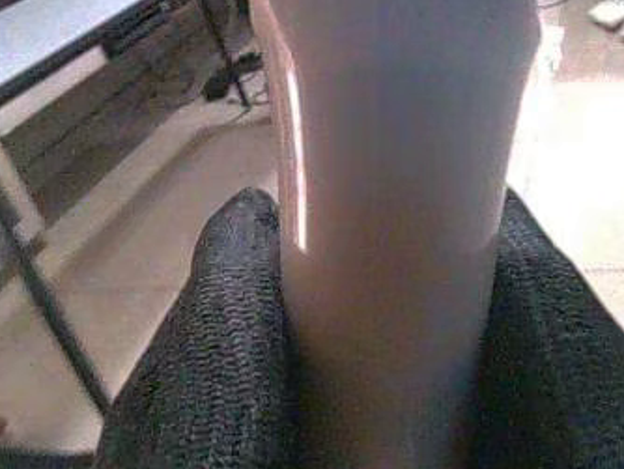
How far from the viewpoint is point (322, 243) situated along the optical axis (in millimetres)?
64

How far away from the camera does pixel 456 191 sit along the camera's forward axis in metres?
0.062

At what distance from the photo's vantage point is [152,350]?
0.239ft

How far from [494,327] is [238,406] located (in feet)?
0.090

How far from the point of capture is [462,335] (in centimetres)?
6.8

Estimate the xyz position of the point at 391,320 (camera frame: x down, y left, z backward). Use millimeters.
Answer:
(7, -7, -65)

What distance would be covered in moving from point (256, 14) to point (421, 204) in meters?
0.021

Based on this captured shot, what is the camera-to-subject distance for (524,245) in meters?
0.078

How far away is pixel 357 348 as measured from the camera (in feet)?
0.220

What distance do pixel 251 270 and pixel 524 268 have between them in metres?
0.026

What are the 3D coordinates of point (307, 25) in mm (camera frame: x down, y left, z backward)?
(-17, 0, -60)

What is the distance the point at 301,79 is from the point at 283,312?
2.2cm

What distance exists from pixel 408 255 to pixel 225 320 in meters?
0.017

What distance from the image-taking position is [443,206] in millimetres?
62

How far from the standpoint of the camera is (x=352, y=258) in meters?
0.064

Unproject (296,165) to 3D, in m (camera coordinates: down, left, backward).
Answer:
(-0.006, 0.001, -0.064)

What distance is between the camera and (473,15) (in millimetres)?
59

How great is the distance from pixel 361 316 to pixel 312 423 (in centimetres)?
1.4
